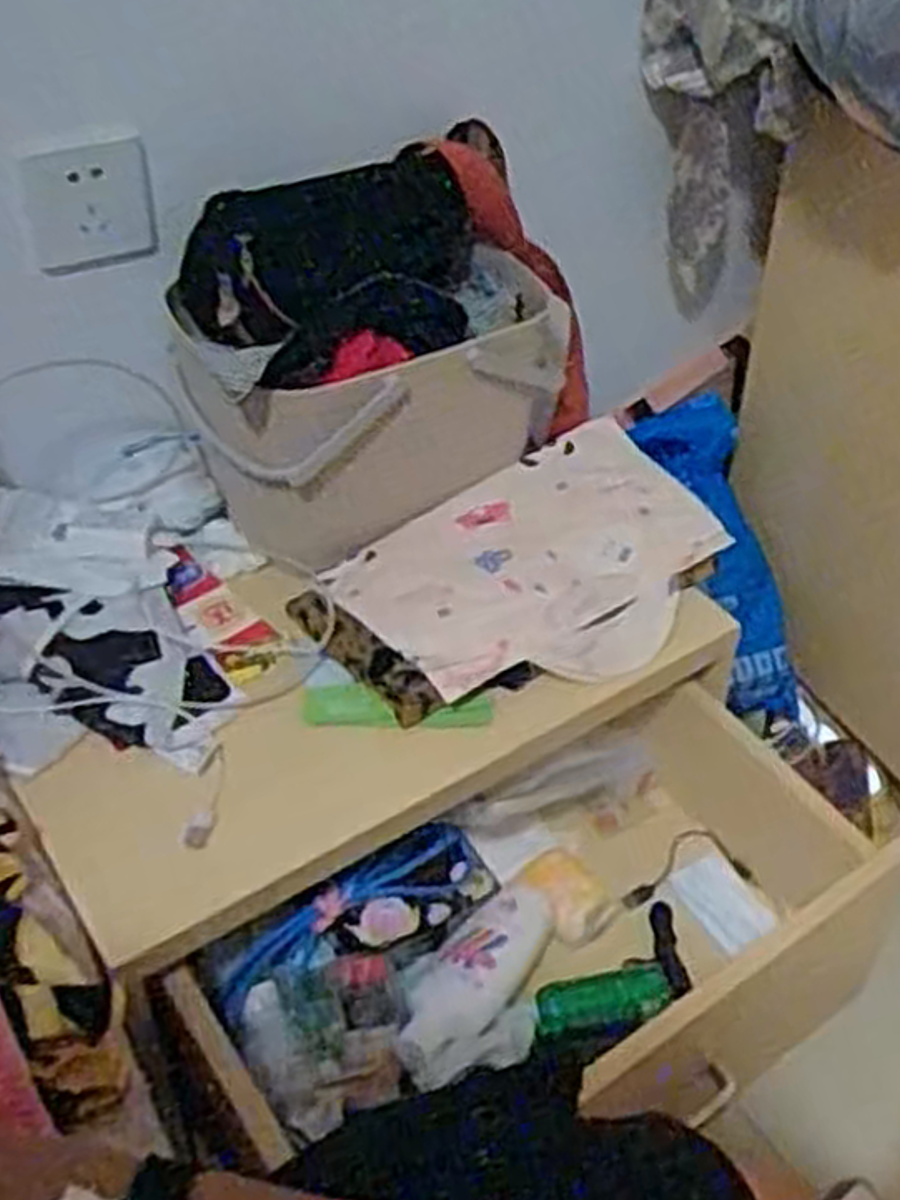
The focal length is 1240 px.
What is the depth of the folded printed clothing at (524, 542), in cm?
93.3
